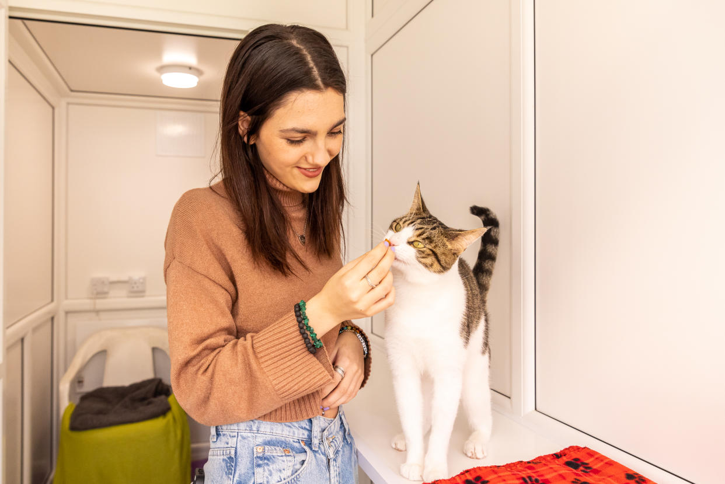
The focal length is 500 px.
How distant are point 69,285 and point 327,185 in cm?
244

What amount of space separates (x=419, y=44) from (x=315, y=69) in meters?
0.73

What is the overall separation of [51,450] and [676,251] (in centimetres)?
307

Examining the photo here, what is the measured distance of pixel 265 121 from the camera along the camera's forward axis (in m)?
0.81

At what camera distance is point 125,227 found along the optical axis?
288 centimetres

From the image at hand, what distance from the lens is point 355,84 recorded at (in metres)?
1.82

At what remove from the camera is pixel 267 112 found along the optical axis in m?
0.80

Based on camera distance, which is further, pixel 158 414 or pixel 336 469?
pixel 158 414

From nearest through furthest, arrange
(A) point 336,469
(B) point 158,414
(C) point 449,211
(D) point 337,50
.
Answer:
(A) point 336,469, (C) point 449,211, (D) point 337,50, (B) point 158,414

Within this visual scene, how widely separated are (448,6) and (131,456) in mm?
2106

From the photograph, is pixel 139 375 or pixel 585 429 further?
pixel 139 375

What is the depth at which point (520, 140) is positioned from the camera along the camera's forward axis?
101cm

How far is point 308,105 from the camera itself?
2.62 ft

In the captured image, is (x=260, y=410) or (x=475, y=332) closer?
(x=260, y=410)

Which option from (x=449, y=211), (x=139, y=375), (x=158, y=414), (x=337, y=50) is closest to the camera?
(x=449, y=211)

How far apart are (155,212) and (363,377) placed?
2357 mm

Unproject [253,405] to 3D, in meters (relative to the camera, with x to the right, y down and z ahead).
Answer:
(-0.16, 0.24, 0.73)

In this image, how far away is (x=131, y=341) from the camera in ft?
8.96

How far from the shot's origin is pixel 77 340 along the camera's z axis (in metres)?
2.83

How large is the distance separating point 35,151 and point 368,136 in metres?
1.63

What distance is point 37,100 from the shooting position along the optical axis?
2330mm

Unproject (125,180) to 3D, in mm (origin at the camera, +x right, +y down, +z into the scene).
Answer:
(-1372, -354, 2873)

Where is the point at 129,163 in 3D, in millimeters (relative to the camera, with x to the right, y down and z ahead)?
(-1349, -454, 2881)
